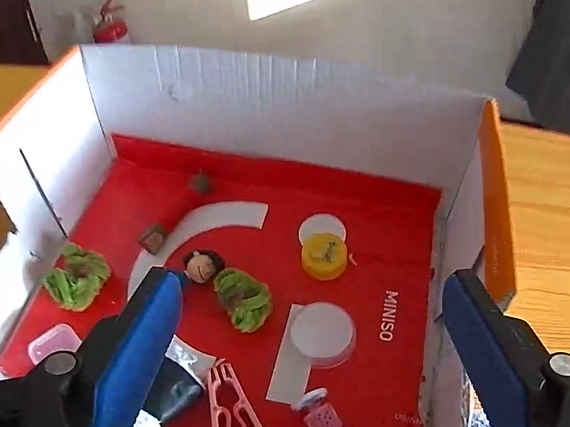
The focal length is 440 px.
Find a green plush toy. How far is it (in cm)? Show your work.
Pixel: (243, 295)
Edges: (227, 268), (262, 325)
Size in the image = √((262 - 227)² + (325 - 268)²) = 67 px
Real size ≈ 4.0 cm
Depth = focal length × real size / size in the image = 440 × 4.0 / 67 = 26.3 cm
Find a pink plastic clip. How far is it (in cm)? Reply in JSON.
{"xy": [224, 420], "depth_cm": 21.0}
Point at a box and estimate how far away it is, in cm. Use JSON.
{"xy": [341, 117], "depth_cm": 27.7}
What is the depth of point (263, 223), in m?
0.308
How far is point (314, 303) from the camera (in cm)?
26.8
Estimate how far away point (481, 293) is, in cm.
9.3
